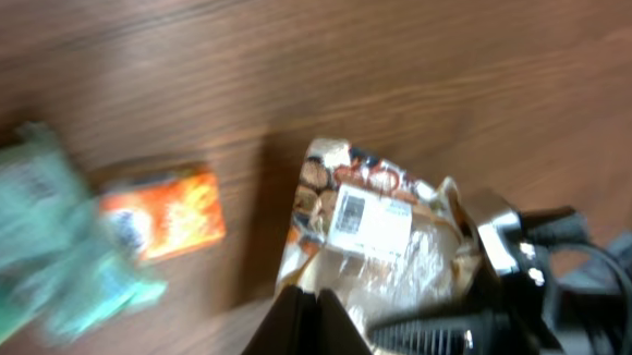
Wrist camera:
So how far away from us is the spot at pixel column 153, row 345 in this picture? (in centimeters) Approximately 27.9cm
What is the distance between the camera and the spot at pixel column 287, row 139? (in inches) Approximately 11.2in
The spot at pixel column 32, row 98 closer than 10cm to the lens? No
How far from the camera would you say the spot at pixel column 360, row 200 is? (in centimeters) Approximately 22.6cm
